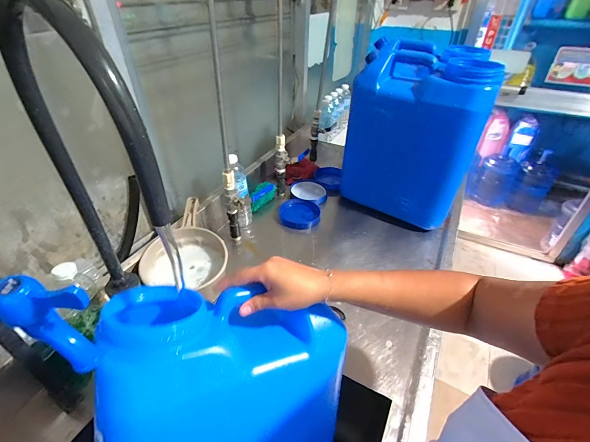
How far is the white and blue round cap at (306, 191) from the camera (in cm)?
99.8
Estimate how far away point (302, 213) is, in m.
0.898
